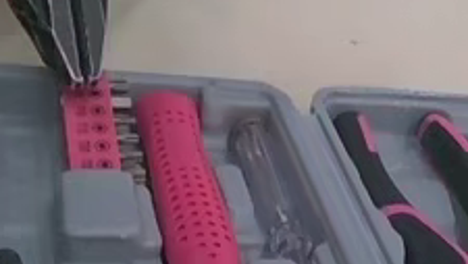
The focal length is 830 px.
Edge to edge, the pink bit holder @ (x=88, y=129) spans 0.017 m.
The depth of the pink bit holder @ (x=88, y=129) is 0.266 m.
